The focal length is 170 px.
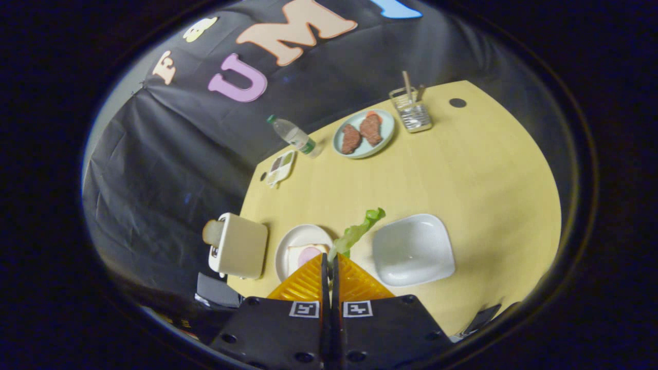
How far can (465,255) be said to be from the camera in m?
0.20

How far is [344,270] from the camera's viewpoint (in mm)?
110

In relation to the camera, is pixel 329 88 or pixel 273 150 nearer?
pixel 329 88

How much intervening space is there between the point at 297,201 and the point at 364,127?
1.155ft

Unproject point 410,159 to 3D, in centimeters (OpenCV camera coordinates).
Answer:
(19.0, -9.0, 37.3)

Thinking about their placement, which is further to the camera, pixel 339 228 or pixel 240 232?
pixel 240 232

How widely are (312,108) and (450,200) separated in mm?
688

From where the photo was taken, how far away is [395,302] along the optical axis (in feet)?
0.20

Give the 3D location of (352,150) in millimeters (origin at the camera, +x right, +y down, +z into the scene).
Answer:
(60, -142, 488)

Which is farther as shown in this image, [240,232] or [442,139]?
[240,232]

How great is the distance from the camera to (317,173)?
551 mm

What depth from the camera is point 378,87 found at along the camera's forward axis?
0.54 m

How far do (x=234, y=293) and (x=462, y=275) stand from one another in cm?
104.2

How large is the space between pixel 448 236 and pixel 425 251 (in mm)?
49

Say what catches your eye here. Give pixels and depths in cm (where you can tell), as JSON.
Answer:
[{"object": "pale blue plate", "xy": [387, 134], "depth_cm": 43.9}, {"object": "wire rack", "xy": [413, 114]}, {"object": "white tray", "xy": [413, 250], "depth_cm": 26.3}, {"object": "small divided dish", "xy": [280, 168], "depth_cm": 69.7}, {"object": "round white plate", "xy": [293, 241], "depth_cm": 44.7}, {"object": "cream toaster", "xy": [239, 247], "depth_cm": 43.6}]

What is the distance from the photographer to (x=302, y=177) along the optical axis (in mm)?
598

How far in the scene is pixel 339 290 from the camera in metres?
0.09

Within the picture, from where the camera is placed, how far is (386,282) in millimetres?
253
